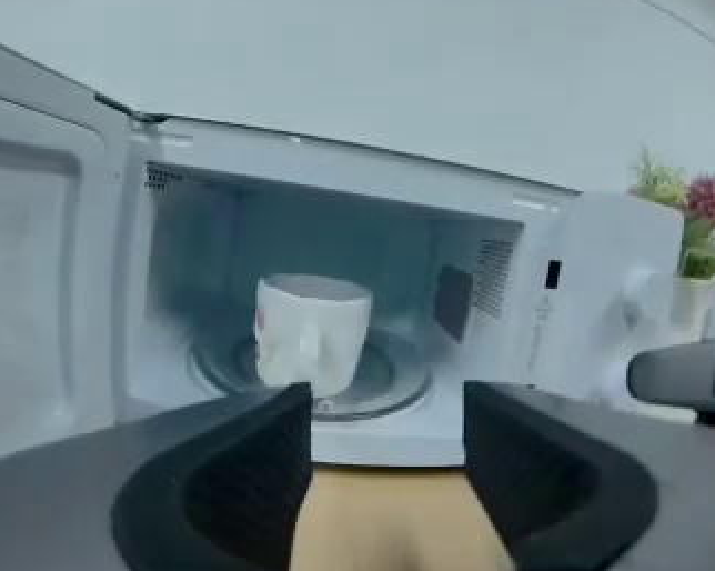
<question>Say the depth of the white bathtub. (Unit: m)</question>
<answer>no white bathtub visible</answer>
<question>Determine whether the spot at pixel <263, 32> is positioned at a distance of less than 0.7 m from the camera.</question>
<answer>no</answer>
<question>Where in the image can you see the white cup?</question>
<answer><311, 327></answer>
